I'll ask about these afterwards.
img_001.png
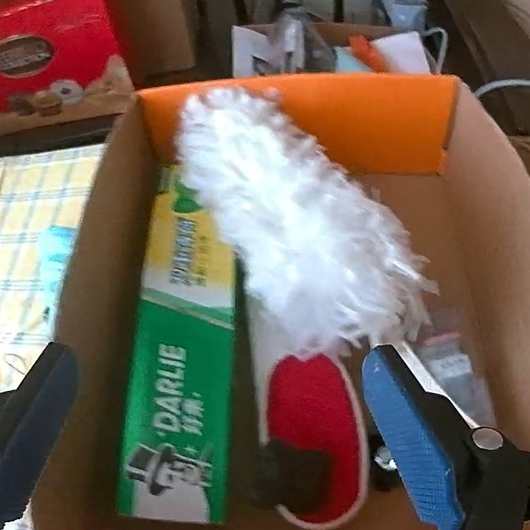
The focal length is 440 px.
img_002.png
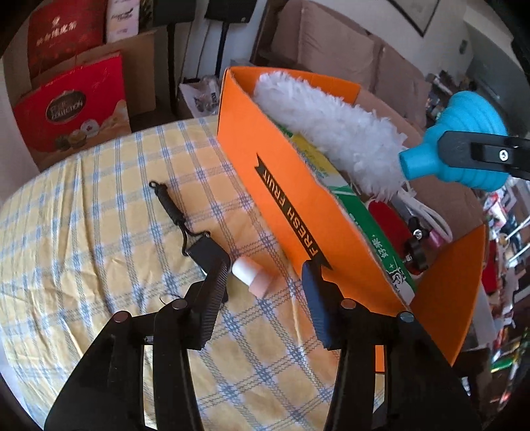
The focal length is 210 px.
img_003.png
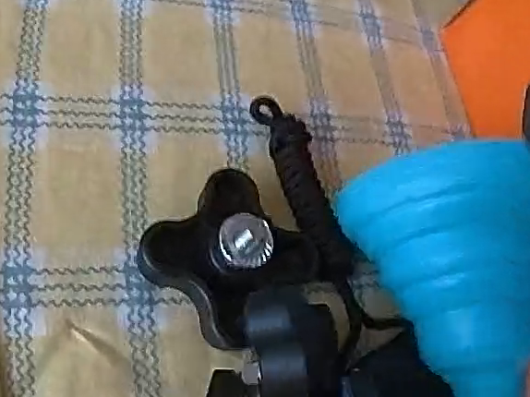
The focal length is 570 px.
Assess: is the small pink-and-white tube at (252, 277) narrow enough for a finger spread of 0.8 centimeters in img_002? No.
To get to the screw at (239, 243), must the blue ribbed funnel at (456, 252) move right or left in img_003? left
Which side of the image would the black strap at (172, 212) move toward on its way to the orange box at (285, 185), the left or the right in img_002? right
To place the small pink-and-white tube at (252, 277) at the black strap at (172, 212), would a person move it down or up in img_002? up
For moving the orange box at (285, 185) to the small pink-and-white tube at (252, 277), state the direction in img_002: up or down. down
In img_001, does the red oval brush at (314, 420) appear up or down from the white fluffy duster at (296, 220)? down
